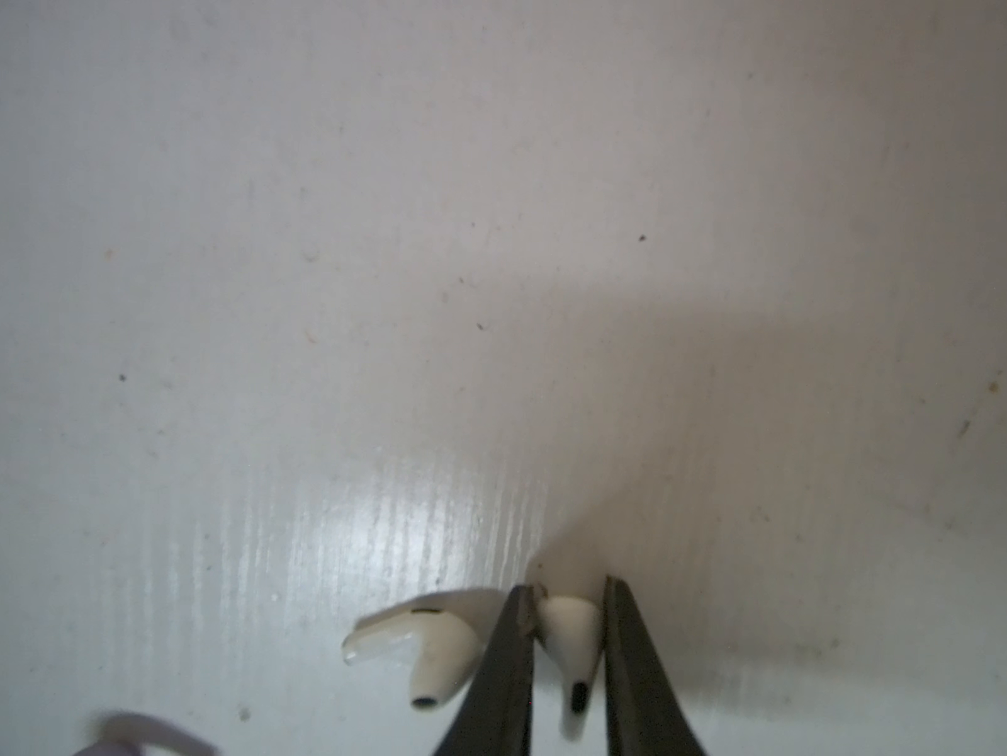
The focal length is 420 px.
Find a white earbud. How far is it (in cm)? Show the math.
Location: (571, 618)
Endpoints: (567, 595), (584, 717)
Span in the image = sqrt((584 - 567)^2 + (717 - 595)^2) = 123 px
True span: about 2.7 cm
Depth = focal length * true span / span in the image = 420 * 2.7 / 123 = 9.2 cm
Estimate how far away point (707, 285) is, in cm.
9.0
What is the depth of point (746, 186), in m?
0.09
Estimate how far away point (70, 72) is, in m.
0.09
